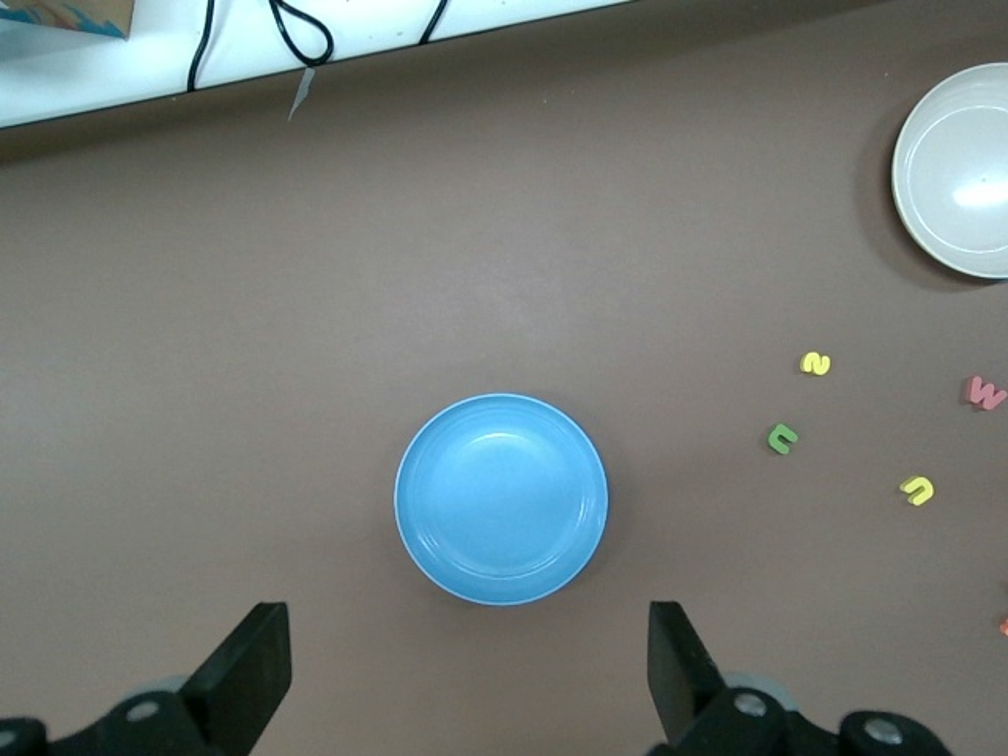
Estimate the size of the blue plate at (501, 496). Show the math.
Real size ≈ 19.6 cm
Edges: (396, 499), (607, 499)
Size in the image = 607 - 396 = 211 px
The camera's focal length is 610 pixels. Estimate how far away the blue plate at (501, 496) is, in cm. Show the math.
Depth = focal length · real size / size in the image = 610 · 19.6 / 211 = 56.7 cm
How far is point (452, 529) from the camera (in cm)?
58.2
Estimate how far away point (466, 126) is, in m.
0.585
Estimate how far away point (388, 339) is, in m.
0.587
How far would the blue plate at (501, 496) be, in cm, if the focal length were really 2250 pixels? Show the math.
Depth = focal length · real size / size in the image = 2250 · 19.6 / 211 = 209.0 cm
